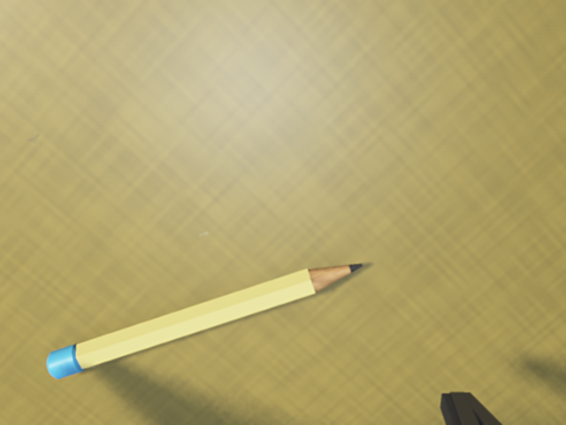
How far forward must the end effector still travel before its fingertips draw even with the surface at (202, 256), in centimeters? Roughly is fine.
3 cm
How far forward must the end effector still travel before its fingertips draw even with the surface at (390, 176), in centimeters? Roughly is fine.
4 cm
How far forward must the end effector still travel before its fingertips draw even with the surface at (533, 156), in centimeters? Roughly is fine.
4 cm
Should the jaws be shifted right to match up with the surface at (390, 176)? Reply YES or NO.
YES
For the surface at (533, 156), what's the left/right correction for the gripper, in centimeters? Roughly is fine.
8 cm to the right
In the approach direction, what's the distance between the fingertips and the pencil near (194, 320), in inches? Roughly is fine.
1 in
